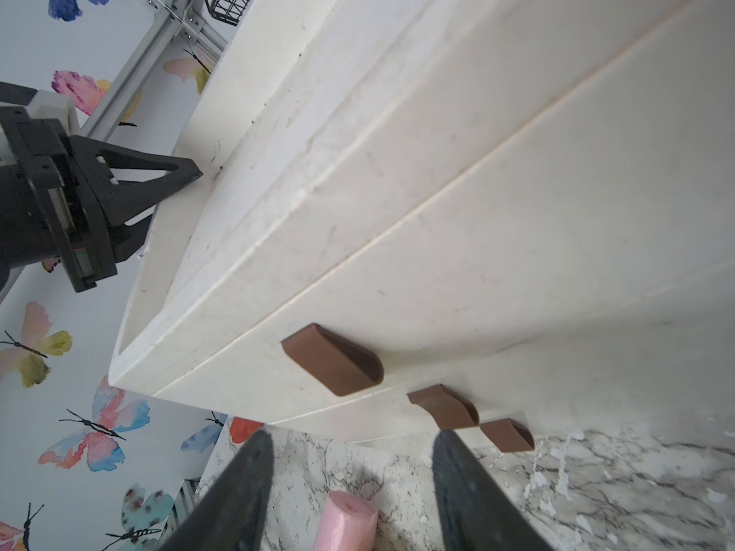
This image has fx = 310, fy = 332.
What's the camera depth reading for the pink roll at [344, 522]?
approx. 0.267 metres
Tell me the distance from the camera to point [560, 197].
approx. 0.064 metres
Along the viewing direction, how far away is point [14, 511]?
approx. 0.422 metres
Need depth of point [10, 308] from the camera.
approx. 0.419 metres
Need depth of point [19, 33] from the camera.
approx. 0.417 metres
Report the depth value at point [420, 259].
approx. 0.079 metres
